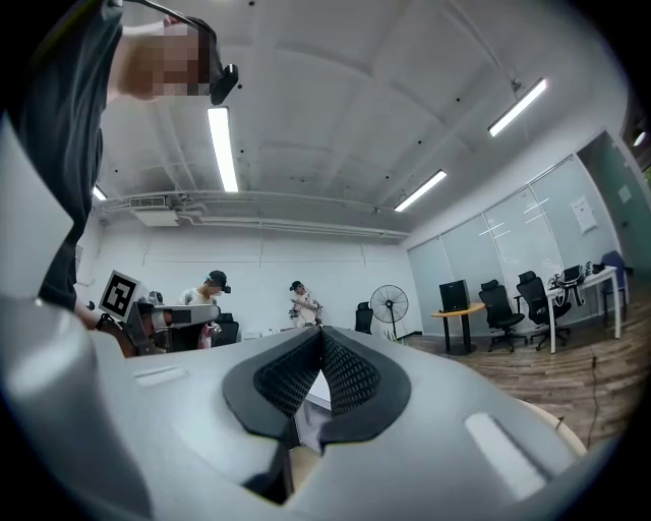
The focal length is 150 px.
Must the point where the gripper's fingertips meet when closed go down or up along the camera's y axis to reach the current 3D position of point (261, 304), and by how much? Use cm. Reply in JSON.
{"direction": "down", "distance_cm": 91.0}

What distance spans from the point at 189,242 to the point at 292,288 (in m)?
2.48

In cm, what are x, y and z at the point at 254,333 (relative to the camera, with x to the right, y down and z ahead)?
(-129.4, 141.3, 249.4)

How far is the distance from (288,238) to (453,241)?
12.713 feet

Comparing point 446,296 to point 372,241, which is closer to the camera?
point 446,296

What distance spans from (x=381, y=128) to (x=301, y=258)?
307.4 centimetres

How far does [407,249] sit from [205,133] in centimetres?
536.6

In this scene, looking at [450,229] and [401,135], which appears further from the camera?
[450,229]

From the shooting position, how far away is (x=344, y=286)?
11.543 ft

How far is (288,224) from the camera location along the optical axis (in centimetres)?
283.9

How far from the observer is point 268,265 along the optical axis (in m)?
3.13

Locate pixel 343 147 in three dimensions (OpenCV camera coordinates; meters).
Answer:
(0.325, -1.985, 2.430)

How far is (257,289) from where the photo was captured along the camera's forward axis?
2.90 meters

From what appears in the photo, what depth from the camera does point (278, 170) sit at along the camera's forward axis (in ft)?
9.51

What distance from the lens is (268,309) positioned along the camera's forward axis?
9.328 feet

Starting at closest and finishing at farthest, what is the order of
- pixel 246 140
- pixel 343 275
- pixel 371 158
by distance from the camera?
1. pixel 246 140
2. pixel 371 158
3. pixel 343 275

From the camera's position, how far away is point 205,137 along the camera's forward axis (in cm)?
170.5

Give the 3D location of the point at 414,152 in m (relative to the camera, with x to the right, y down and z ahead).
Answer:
(1.878, -2.198, 2.594)

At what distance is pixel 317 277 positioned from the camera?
3.40 metres

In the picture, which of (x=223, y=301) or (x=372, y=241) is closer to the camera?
(x=223, y=301)

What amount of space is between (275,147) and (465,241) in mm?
4352

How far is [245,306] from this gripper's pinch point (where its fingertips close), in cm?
317.8

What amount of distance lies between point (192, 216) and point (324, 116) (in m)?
3.01

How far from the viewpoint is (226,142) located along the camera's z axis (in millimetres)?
1284

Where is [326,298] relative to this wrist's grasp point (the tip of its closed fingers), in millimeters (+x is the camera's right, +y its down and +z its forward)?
(20, 878, 3184)

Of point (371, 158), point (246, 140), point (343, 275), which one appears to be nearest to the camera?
point (246, 140)

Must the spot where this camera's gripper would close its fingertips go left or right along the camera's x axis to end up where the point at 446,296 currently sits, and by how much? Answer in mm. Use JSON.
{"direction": "right", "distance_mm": 2089}
